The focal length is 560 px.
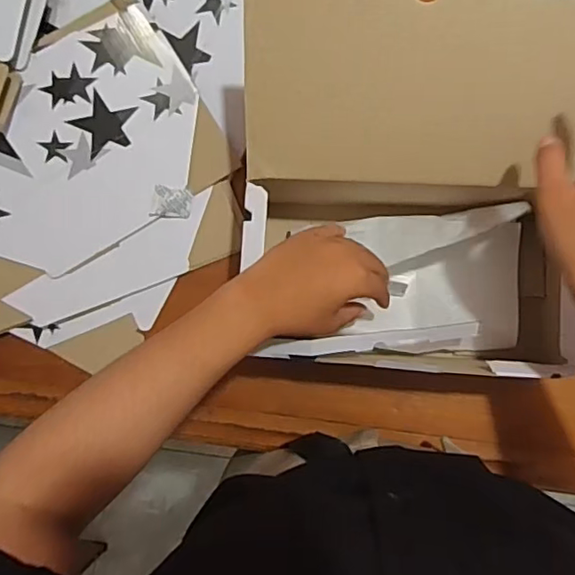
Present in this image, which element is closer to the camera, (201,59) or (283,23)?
(283,23)

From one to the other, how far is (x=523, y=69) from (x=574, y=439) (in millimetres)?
343

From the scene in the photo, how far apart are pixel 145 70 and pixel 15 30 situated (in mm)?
116

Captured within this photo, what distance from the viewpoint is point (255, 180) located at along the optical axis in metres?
0.47

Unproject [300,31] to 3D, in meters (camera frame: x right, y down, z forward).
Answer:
(0.010, -0.200, 0.426)

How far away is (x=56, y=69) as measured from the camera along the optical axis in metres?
0.53

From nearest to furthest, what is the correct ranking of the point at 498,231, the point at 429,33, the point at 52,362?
1. the point at 429,33
2. the point at 498,231
3. the point at 52,362

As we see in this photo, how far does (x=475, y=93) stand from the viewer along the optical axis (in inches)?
16.97

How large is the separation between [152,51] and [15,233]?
0.22m

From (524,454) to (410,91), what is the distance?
356mm

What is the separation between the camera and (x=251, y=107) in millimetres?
451

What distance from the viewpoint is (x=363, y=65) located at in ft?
1.43

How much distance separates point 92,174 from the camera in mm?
554

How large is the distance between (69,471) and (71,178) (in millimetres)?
310

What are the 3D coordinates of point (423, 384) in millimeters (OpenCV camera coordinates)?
(132, 94, 545)

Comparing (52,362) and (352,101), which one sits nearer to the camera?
(352,101)

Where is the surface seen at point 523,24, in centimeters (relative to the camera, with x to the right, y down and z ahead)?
(17.6, -19.7, 39.9)

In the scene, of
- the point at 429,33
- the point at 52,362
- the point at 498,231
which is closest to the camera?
the point at 429,33

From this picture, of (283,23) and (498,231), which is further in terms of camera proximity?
(498,231)

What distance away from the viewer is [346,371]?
1.845 ft

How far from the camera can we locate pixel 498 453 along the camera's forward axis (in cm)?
53.8

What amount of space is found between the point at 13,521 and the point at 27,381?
0.992 feet

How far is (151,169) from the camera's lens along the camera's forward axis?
1.817 feet
